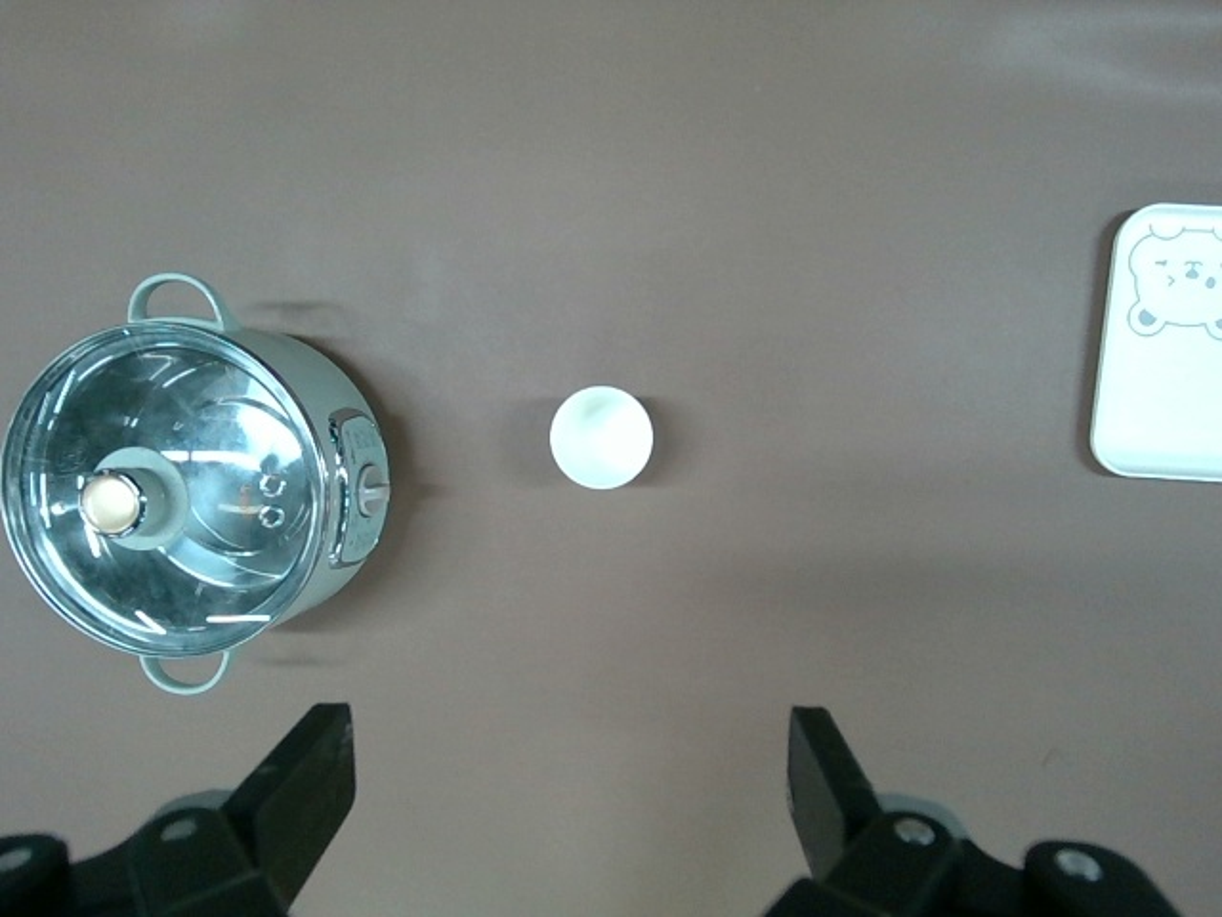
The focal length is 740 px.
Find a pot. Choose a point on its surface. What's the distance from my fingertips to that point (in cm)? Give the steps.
Where the fingertips would meet: at (570, 746), depth ≈ 16.4 cm
Pot: at (146, 533), depth ≈ 48.1 cm
Ahead = object depth − fingertip depth = 48.1 − 16.4 = 31.7 cm
Right of the fingertips ≈ -29.9 cm
Down from the fingertips ≈ -1.8 cm
Distance = √(ahead² + right² + down²) = √(31.7² + (-29.9)² + (-1.8)²) = 43.6 cm
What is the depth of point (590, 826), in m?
0.67
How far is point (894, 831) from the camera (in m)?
0.11
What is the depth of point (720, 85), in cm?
60.9
